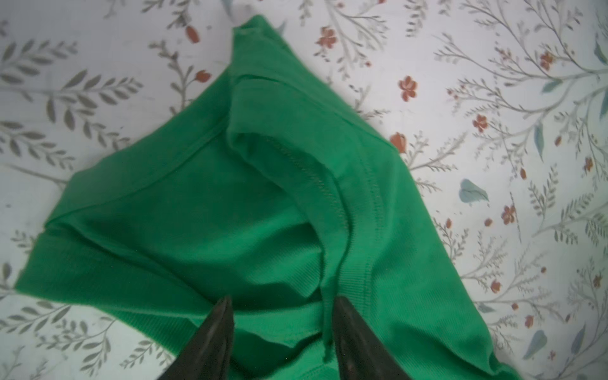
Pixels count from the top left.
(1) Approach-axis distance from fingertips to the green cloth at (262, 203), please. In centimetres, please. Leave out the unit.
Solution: 5.4
